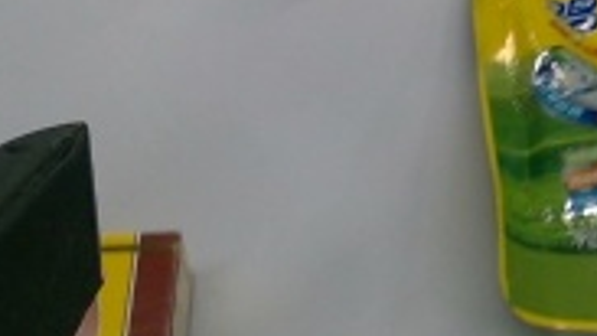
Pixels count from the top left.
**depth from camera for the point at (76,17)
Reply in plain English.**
The estimated depth of the point at (76,17) from the camera is 10.7 in.

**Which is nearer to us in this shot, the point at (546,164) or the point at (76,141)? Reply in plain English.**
When the point at (546,164) and the point at (76,141) are compared by distance to the camera, the closer is the point at (76,141).

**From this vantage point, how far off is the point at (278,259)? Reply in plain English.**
As far as I can tell, the point at (278,259) is 8.1 in from the camera.

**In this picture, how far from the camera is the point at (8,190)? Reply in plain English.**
The distance from the camera to the point at (8,190) is 3.0 in.

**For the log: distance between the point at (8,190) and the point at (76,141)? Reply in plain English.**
The distance of the point at (8,190) from the point at (76,141) is about 0.6 in.

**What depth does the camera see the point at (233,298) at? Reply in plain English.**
The distance between the lens and the point at (233,298) is 7.9 in.

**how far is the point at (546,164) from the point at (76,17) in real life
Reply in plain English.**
The point at (76,17) and the point at (546,164) are 7.1 in apart.

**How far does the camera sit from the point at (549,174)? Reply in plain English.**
In camera coordinates, the point at (549,174) has a depth of 7.6 in.

